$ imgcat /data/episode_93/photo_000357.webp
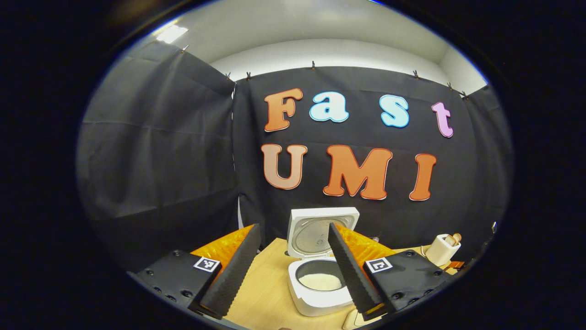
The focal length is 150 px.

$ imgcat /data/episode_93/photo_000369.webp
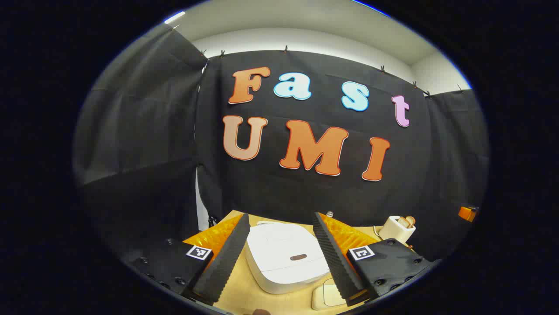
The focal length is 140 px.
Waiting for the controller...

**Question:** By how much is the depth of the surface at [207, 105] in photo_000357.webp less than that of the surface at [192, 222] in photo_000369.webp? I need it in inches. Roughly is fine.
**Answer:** 5 inches

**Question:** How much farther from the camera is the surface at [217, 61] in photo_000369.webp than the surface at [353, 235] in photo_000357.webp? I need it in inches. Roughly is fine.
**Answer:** 27 inches

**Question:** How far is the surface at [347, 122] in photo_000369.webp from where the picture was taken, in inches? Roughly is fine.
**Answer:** Roughly 29 inches

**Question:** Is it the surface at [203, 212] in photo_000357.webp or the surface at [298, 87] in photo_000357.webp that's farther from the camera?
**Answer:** The surface at [298, 87] in photo_000357.webp

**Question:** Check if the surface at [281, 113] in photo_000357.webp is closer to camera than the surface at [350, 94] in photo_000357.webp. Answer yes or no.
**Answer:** No

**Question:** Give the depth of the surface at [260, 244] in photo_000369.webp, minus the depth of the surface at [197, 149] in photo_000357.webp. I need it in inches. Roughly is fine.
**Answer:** -15 inches

